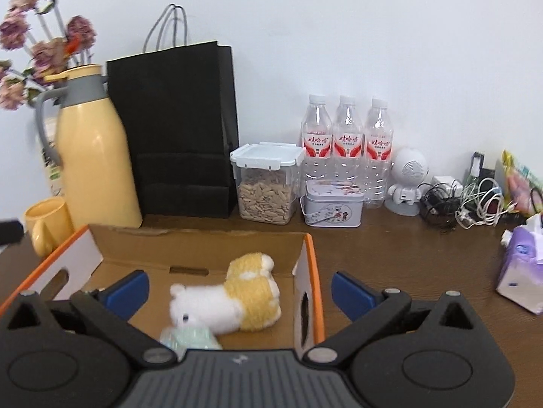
Before I do anything, I need to know how wide the box @ (264, 169) is. 11.8 centimeters
the plush toy @ (246, 304) or the box @ (264, 169) nearer to camera the plush toy
